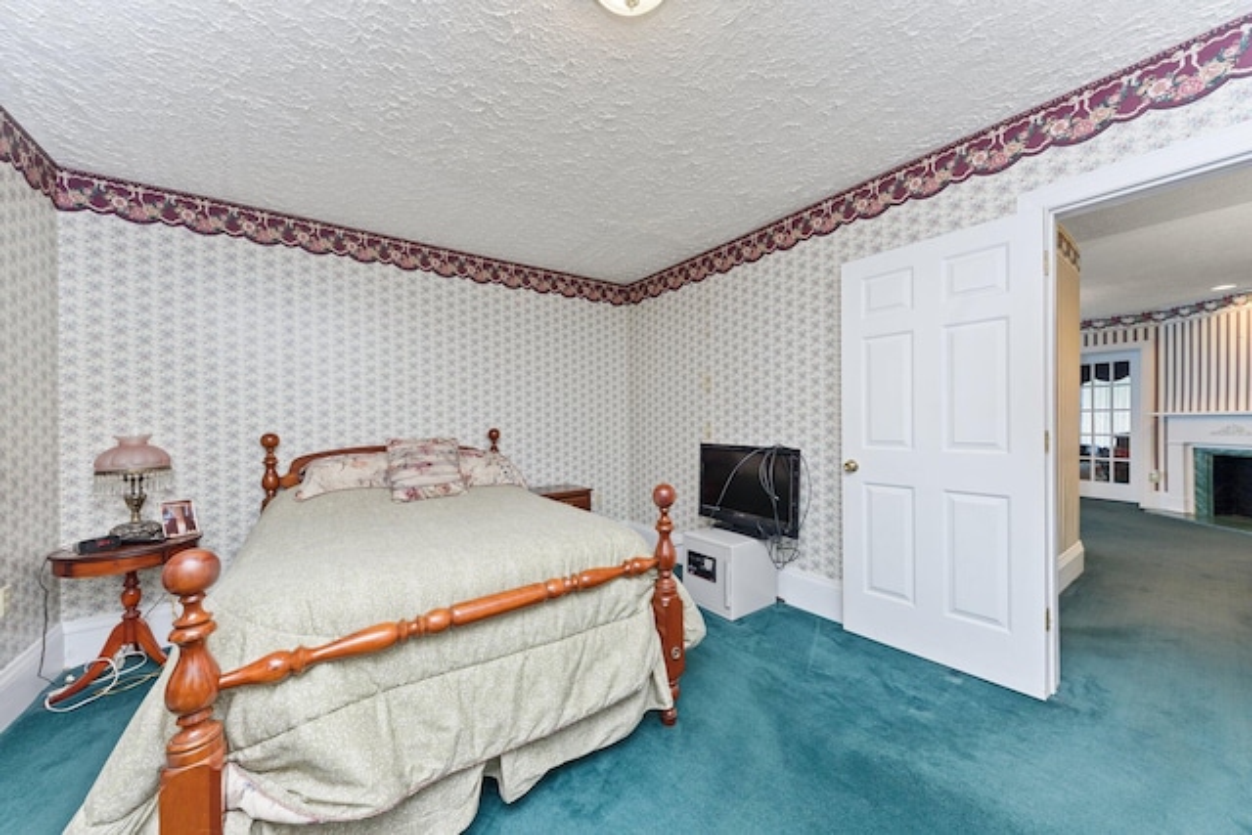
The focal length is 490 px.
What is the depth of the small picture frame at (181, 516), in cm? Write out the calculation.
Edge pixels: (176, 499), (181, 536)
Real size ≈ 20.1 cm
Size in the image = √((181 − 176)² + (536 − 499)²) = 37 px
Distance from the camera = focal length × real size ÷ size in the image = 490 × 20.1 ÷ 37 = 266.2 cm
